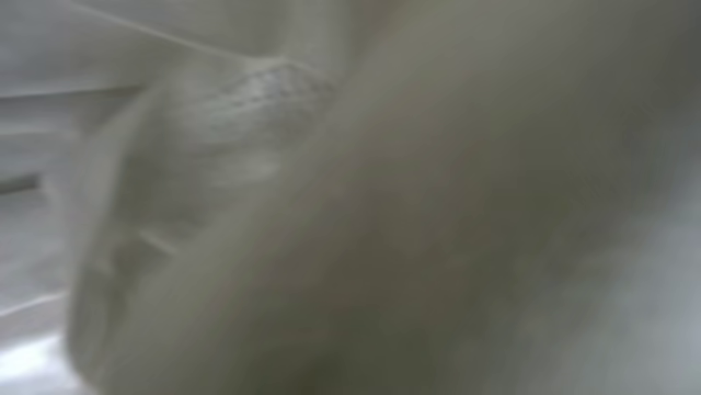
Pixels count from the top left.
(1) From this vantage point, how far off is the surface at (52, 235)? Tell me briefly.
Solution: 9.9 cm.
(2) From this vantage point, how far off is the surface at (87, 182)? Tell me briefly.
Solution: 9.3 cm.
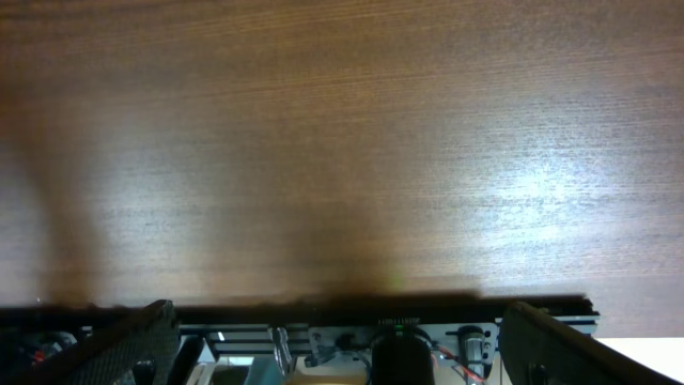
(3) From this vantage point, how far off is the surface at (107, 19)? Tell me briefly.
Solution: 26.9 cm.
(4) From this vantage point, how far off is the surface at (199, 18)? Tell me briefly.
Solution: 26.3 cm.
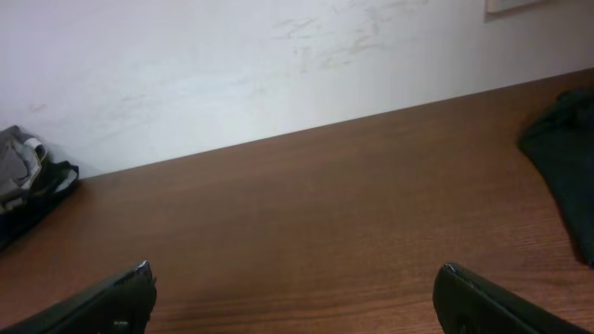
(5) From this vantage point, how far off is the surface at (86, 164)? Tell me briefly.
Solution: 67.2 cm.
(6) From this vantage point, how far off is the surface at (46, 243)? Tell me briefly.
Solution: 48.7 cm.
